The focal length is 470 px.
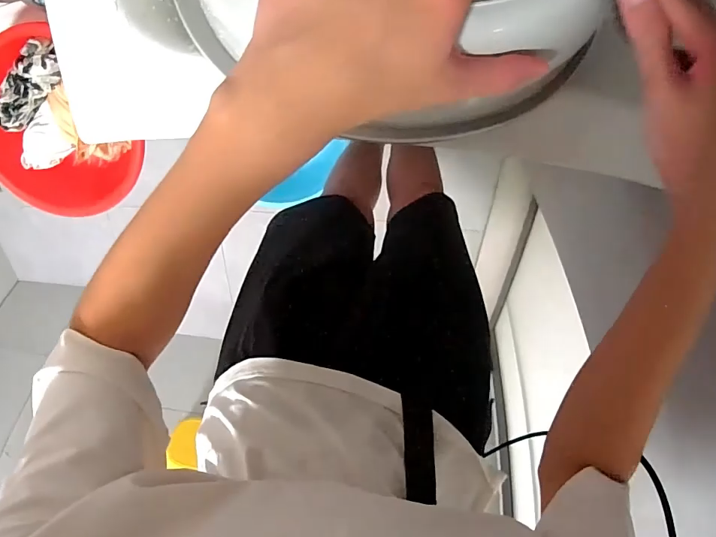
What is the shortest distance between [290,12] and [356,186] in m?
0.620

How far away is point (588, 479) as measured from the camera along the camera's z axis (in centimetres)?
29.0

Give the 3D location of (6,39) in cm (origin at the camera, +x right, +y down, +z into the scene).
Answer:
(-50.3, -36.3, 47.9)

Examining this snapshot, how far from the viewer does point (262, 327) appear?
51.3 cm

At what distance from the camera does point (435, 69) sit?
0.627 ft

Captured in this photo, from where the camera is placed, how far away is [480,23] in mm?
195

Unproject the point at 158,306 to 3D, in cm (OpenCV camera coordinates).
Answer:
(-12.6, 2.3, 27.3)

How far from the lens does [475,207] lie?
1.234 meters

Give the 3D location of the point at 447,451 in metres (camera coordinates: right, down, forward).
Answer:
(0.094, 0.182, 0.435)

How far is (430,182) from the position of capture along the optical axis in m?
0.806

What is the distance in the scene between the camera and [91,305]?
27.3 cm

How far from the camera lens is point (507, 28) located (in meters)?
0.203

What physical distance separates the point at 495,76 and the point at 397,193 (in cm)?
56.8

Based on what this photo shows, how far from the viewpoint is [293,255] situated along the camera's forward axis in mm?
642
